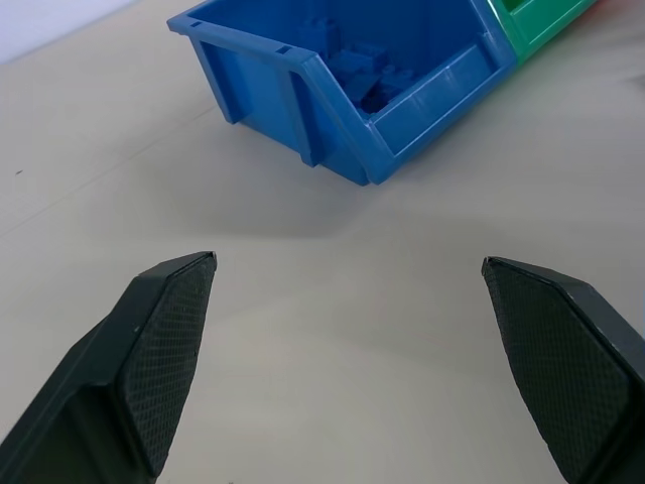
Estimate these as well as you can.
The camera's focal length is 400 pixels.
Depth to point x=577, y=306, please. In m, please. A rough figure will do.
Estimated at 0.07 metres.
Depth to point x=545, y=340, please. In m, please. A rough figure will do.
Estimated at 0.08 metres.
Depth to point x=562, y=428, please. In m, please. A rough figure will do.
Estimated at 0.07 metres.
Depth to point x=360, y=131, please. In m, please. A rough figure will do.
Estimated at 0.20 metres.
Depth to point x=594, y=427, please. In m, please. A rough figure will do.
Estimated at 0.06 metres.
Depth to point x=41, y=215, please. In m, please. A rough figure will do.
Estimated at 0.31 metres.
